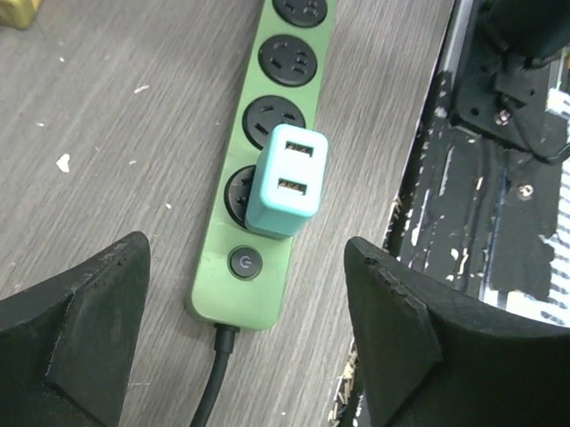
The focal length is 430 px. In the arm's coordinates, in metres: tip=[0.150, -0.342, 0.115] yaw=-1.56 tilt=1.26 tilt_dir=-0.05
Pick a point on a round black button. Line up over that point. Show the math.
Round black button: at (245, 258)
Spot straight below the gripper: (220, 278)
Error right in the picture ≈ 0.012 m
Error up in the picture ≈ 0.010 m
Picture right, in the arm's axes = (cos(yaw), sin(yaw)) = (cos(-1.56), sin(-1.56)) = (0.011, -1.000)
Picture up, in the arm's axes = (-sin(yaw), cos(yaw)) = (1.000, 0.011)
Move = error right · picture right + error up · picture up = 0.012 · (0.011, -1.000) + 0.010 · (1.000, 0.011) = (0.010, -0.012) m
Goal = tip + move = (0.150, -0.342) + (0.010, -0.012) = (0.160, -0.354) m
Length of the move = √(0.010² + (-0.012)²) = 0.016 m
Lined up before moving (within 0.02 m)? 0.016 < 0.02, so yes
